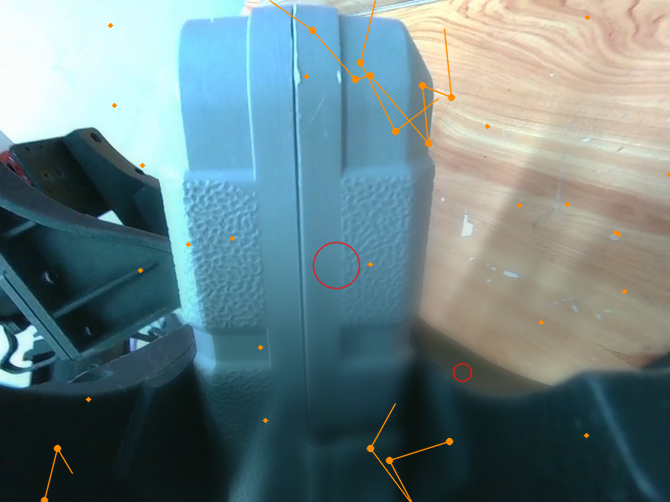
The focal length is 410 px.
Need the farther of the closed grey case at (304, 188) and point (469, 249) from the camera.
point (469, 249)
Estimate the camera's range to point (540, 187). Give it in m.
around 0.232 meters
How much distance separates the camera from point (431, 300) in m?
around 0.268 meters
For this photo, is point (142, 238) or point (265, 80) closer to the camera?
point (265, 80)
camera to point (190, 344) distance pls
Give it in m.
around 0.093 meters
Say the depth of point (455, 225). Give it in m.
around 0.267 meters
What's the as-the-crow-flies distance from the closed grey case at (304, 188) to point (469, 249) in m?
around 0.209 meters
